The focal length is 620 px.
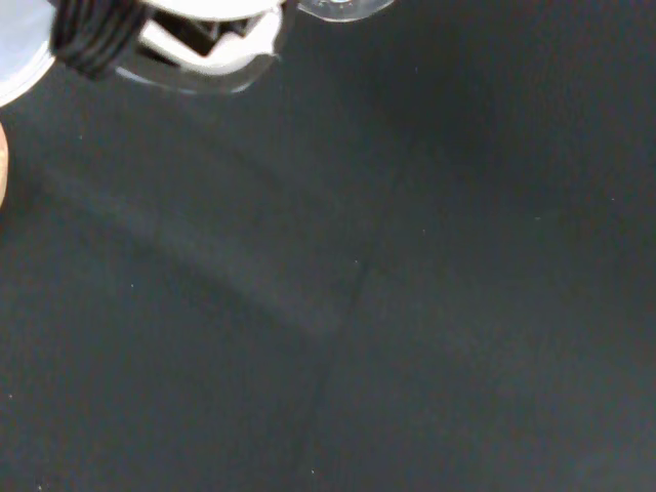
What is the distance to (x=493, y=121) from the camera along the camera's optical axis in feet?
1.573

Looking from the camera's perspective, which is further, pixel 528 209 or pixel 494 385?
pixel 528 209

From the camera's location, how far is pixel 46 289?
301 mm

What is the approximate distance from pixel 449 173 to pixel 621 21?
0.295 m

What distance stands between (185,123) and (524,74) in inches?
11.57

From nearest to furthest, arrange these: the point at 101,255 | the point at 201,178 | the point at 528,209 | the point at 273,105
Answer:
the point at 101,255
the point at 201,178
the point at 273,105
the point at 528,209

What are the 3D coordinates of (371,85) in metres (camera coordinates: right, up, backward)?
(0.028, 0.111, -0.431)

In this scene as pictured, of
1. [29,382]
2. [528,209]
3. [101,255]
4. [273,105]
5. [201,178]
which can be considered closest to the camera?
[29,382]

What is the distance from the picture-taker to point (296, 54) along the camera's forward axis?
0.407m

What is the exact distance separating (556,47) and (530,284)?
0.727ft

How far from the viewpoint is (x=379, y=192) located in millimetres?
411

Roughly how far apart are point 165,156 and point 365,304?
0.479 ft

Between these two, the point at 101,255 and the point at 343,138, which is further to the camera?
the point at 343,138

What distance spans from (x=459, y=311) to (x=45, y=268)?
0.252 meters

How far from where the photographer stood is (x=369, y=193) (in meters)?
0.407

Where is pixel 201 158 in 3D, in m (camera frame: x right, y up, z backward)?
(-0.074, 0.051, -0.357)

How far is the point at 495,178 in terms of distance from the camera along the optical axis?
0.465 meters

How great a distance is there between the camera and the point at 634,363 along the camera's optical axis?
48.5 cm

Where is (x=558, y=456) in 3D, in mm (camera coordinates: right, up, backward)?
(152, -141, -424)

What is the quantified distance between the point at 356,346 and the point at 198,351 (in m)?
0.096

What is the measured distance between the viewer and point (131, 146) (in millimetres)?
339

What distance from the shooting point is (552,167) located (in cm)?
49.8

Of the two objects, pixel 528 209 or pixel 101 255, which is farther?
pixel 528 209
